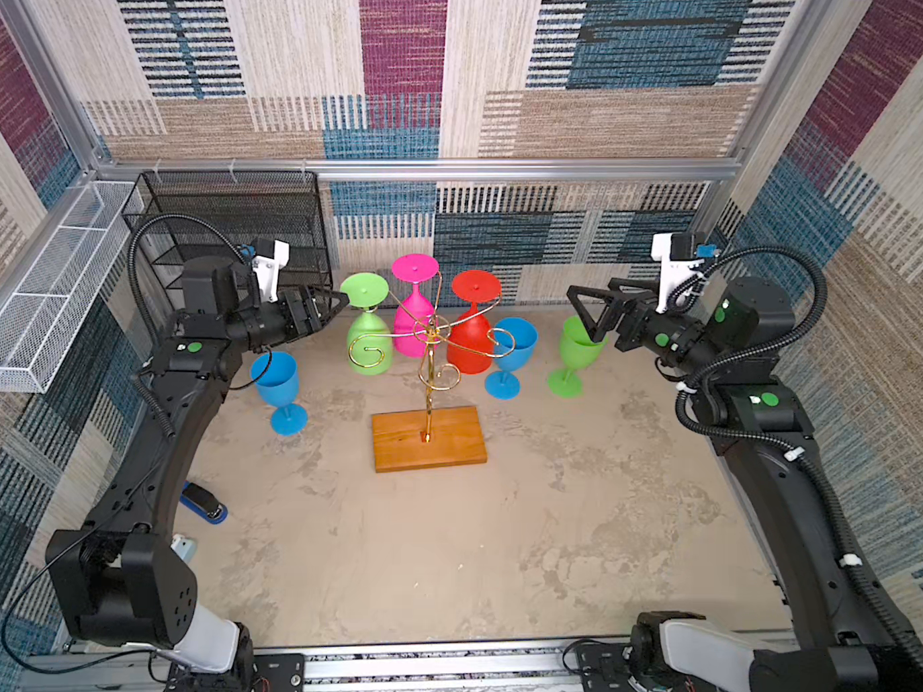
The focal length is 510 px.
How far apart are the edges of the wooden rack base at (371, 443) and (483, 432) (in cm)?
22.0
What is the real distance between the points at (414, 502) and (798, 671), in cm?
60.6
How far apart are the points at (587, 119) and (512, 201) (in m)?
0.20
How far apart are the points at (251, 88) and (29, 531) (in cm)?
78.9
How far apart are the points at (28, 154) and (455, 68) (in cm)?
69.2
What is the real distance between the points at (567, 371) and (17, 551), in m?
1.01
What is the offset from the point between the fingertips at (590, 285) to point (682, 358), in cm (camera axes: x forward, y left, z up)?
-9.1, -7.3, -9.8
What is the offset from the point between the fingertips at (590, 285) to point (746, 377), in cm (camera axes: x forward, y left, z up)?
-15.1, -10.6, -11.8
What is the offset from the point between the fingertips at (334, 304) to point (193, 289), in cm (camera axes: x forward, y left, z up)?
-17.7, 14.0, -0.4
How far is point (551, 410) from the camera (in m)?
1.05
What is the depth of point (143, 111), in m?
0.88
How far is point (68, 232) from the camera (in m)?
0.84
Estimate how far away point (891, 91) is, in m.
0.67
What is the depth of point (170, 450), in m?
0.49
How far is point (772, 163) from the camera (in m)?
0.89
